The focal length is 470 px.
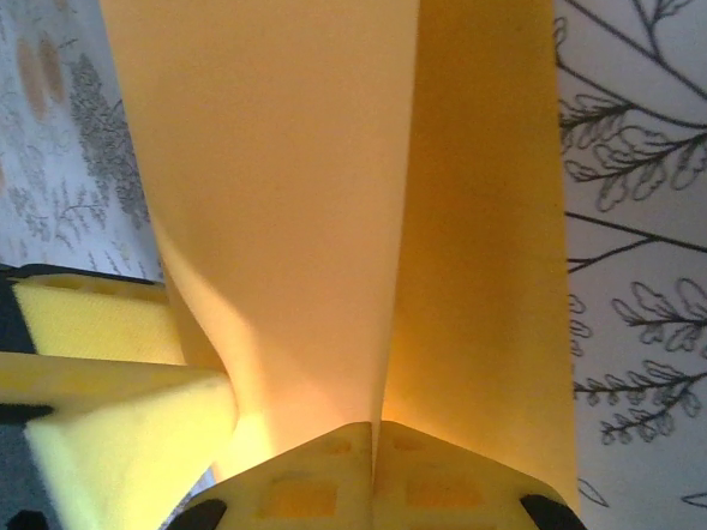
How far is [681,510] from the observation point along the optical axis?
6.3 centimetres

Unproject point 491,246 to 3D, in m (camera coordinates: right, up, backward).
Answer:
(0.022, 0.003, -0.073)

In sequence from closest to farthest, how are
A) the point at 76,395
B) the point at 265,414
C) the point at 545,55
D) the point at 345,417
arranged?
the point at 545,55
the point at 76,395
the point at 345,417
the point at 265,414

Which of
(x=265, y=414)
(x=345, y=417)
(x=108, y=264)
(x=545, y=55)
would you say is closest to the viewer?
(x=545, y=55)

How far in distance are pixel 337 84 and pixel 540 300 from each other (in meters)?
0.053

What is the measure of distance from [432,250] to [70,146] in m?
0.212

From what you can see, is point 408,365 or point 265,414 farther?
point 265,414

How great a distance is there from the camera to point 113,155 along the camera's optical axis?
184 millimetres

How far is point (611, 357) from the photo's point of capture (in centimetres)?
6.5

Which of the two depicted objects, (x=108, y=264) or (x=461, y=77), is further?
(x=108, y=264)

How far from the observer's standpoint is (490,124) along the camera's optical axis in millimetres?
68

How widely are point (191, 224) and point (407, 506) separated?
0.096m

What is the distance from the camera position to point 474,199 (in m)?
0.073

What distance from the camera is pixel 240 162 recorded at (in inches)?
4.39

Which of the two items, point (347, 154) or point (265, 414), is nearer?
point (347, 154)

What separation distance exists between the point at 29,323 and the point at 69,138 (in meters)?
0.123

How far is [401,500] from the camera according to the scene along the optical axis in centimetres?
6.3

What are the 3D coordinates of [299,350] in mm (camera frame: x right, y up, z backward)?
(-13, -21, -115)

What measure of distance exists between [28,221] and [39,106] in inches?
5.38

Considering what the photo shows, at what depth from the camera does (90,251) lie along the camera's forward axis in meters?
0.245

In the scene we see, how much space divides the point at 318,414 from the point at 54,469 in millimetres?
57

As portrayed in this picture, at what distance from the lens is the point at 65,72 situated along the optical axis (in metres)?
0.201

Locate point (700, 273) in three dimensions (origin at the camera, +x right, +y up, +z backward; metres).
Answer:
(0.042, -0.001, -0.055)
